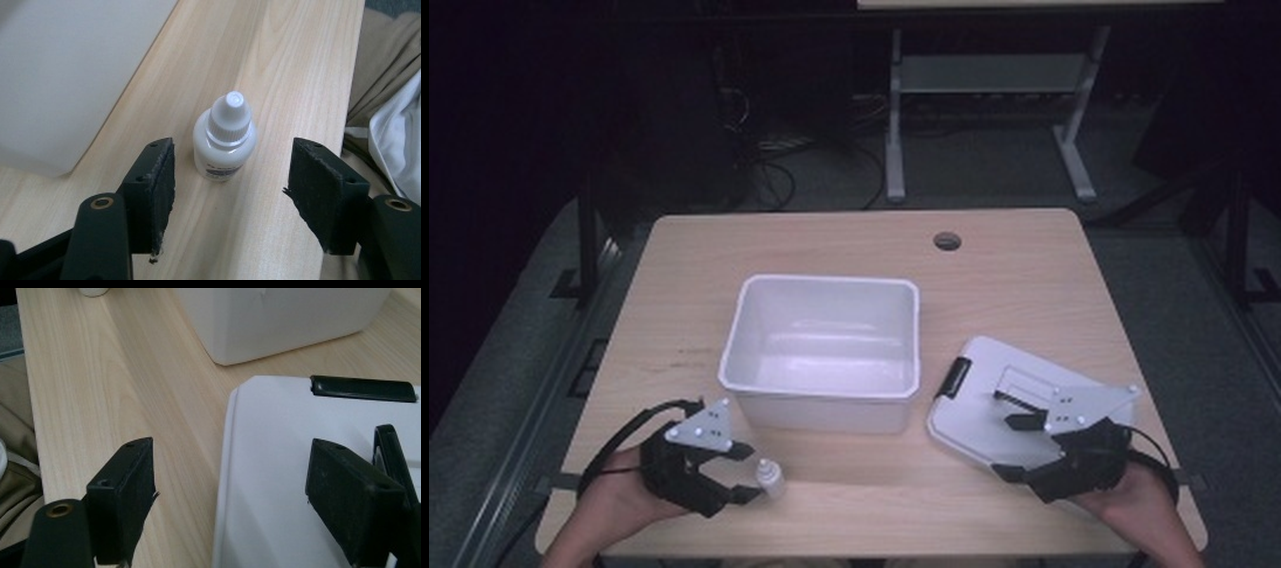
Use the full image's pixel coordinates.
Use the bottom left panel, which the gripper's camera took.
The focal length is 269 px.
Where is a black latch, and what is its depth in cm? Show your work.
Position in the image: (362, 388)
Edge pixels: (311, 385), (414, 392)
Size in the image = sqrt((414 - 311)^2 + (392 - 385)^2) = 103 px
Physical size: about 6.7 cm
Depth = focal length * physical size / size in the image = 269 * 6.7 / 103 = 17.5 cm
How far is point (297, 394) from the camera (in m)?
0.179
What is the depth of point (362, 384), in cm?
17.9
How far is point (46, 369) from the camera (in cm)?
23.3
